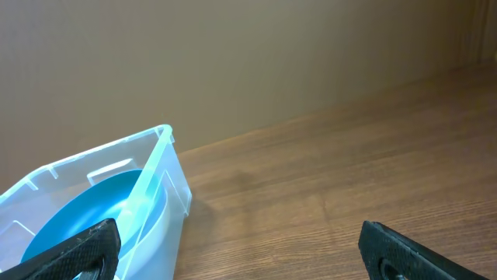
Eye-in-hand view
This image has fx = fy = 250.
How far does the container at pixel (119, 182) sit to either side of the jaws? Reply in plain English. Around 222 millimeters left.
What's the remaining forward stroke to the container? Reply in plain English. 293 millimeters forward.
